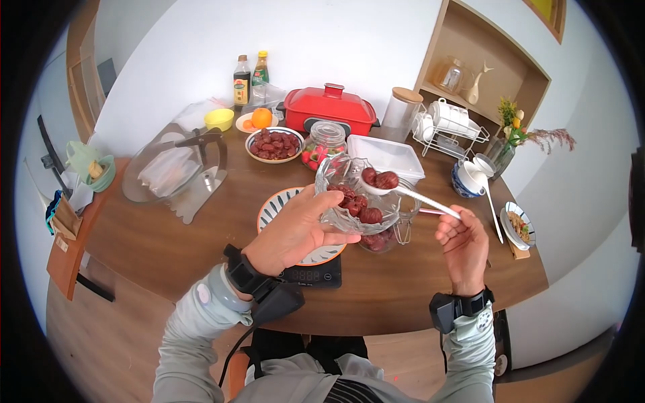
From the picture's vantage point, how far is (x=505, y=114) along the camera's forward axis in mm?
587

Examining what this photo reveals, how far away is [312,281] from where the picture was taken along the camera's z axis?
1.204 ft

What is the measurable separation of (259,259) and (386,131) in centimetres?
58.1

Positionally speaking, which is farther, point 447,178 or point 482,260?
point 447,178

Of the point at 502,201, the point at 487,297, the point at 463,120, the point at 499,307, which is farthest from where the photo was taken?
the point at 502,201

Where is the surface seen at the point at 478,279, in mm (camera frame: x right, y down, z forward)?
(202, 108, 213)

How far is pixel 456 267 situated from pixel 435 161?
604 millimetres

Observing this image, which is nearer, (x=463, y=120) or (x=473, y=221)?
(x=473, y=221)

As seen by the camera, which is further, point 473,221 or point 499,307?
point 499,307

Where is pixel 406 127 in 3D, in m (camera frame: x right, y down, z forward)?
(0.247, -0.238, 0.617)

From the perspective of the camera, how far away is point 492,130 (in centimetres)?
81.8

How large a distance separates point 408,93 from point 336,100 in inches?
9.38

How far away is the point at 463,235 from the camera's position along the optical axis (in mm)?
261

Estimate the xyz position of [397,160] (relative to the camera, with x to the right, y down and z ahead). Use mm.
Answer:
(224, -131, 659)

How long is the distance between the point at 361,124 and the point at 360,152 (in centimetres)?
14.7

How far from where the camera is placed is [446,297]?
23.0 centimetres

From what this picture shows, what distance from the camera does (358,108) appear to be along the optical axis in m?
0.641

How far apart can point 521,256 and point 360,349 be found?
629 mm

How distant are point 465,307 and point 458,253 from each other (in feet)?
0.274

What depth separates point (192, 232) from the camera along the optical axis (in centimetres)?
37.9

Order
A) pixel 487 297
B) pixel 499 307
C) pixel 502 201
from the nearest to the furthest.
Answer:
pixel 487 297
pixel 499 307
pixel 502 201

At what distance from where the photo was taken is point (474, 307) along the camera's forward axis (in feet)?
0.684

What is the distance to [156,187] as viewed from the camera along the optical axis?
35.4 cm
